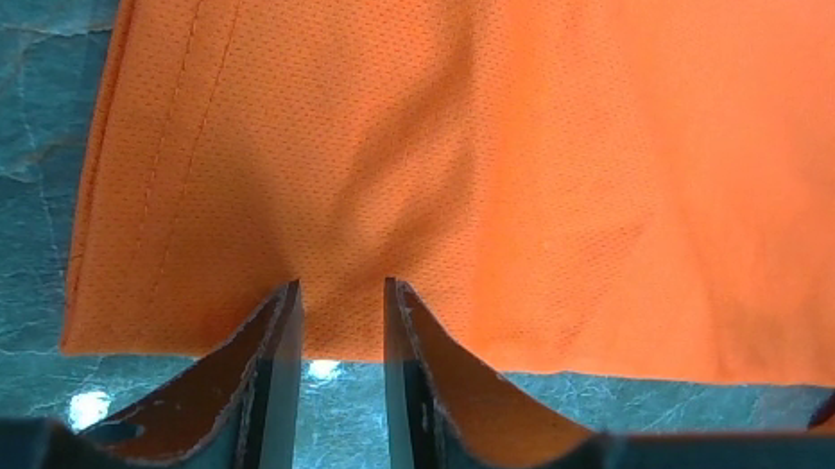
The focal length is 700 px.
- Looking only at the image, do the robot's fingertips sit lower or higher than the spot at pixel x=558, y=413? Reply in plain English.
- In the image, the robot's fingertips appear higher than the spot at pixel x=558, y=413.
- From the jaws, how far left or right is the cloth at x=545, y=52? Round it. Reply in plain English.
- Just about 2 inches to the right.
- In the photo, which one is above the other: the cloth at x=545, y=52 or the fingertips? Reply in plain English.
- In the photo, the cloth at x=545, y=52 is above the fingertips.
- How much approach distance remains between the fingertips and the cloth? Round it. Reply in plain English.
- 2 inches forward.
